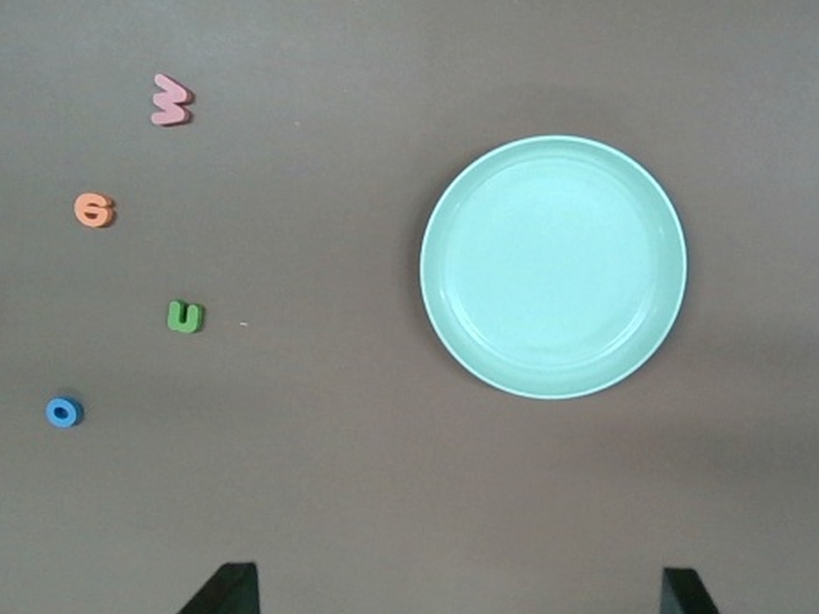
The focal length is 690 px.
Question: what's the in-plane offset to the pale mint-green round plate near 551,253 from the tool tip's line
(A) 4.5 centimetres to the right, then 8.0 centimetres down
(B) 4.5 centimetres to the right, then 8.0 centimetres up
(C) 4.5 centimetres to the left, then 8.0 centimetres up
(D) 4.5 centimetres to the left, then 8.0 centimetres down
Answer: B

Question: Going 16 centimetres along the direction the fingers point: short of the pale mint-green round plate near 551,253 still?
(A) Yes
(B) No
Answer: A

